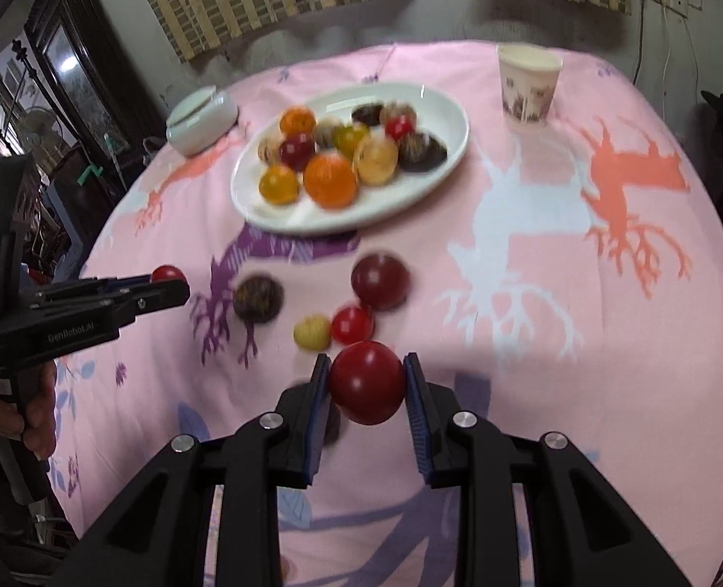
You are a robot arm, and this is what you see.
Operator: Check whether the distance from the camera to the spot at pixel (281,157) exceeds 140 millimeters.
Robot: yep
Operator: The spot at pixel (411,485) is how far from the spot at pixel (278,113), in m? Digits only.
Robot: 0.499
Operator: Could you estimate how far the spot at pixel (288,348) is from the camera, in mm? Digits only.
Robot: 224
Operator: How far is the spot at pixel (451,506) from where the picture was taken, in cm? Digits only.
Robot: 14.6
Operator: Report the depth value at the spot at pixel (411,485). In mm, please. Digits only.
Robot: 159
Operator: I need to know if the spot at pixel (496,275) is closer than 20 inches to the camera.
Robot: yep
